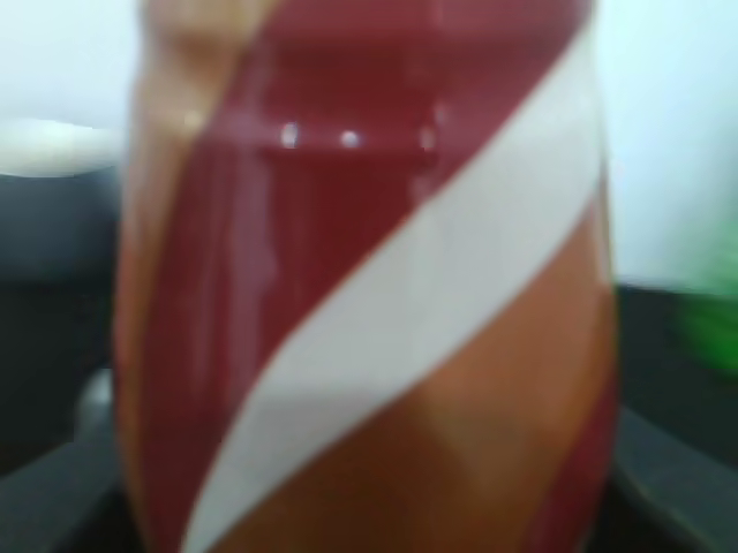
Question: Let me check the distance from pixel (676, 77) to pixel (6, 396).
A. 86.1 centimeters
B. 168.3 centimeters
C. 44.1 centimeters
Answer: C

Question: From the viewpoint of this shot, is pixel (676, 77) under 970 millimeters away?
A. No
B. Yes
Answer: B

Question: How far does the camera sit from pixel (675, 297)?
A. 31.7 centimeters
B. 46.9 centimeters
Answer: A

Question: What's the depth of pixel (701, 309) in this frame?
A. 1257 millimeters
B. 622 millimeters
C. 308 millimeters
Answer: C

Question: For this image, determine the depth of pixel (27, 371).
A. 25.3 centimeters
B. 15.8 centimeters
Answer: A

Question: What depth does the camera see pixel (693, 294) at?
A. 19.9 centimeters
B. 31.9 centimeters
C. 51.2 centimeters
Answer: B

